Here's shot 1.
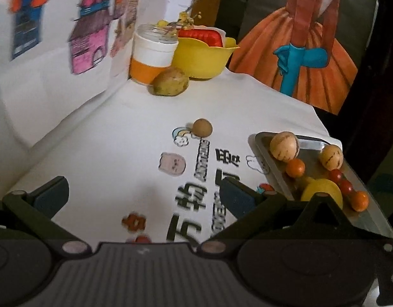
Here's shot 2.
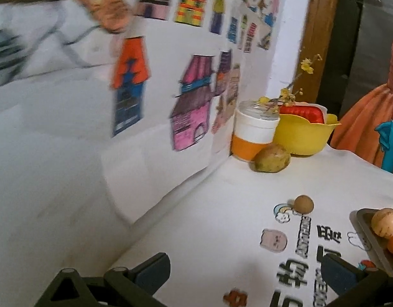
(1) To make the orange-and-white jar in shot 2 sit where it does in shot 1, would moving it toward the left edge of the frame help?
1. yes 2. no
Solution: 1
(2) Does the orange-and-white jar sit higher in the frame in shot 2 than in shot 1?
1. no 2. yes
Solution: 1
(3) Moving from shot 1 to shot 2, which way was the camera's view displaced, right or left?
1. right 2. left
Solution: 2
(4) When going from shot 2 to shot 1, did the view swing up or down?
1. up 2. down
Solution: 2
